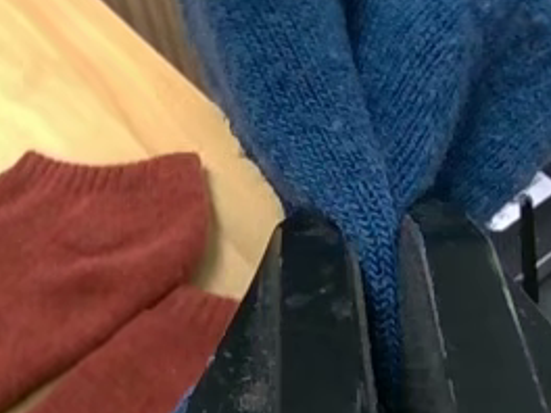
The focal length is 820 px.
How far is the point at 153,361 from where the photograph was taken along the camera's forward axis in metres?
0.261

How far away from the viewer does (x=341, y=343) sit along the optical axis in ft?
0.230

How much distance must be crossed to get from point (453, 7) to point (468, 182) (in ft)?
0.077

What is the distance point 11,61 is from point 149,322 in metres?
0.183

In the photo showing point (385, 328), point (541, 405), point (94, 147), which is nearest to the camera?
point (541, 405)

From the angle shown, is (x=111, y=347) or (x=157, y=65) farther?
(x=157, y=65)

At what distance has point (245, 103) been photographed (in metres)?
0.101

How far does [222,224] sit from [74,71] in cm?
12.7

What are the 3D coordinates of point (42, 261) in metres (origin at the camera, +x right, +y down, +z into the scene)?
(-0.083, 0.019, 0.295)

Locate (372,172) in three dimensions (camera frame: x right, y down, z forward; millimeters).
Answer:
(11, -4, 94)

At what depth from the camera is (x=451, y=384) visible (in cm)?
6.6

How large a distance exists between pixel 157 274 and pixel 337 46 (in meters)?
0.190

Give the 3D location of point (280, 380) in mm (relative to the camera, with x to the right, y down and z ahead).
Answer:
(0, 14, 67)

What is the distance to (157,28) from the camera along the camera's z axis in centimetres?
48.8

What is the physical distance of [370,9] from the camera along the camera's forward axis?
0.349ft

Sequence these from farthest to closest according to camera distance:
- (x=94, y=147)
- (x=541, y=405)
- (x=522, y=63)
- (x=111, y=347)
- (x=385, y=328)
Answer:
(x=94, y=147), (x=111, y=347), (x=522, y=63), (x=385, y=328), (x=541, y=405)

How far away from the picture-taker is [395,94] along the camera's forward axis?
0.336 ft

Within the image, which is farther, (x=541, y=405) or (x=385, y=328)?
(x=385, y=328)

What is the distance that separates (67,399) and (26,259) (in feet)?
0.198

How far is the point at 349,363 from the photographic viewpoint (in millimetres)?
68

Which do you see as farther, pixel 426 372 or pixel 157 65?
pixel 157 65

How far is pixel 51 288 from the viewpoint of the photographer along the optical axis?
28.7cm

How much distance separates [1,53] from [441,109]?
1.112ft
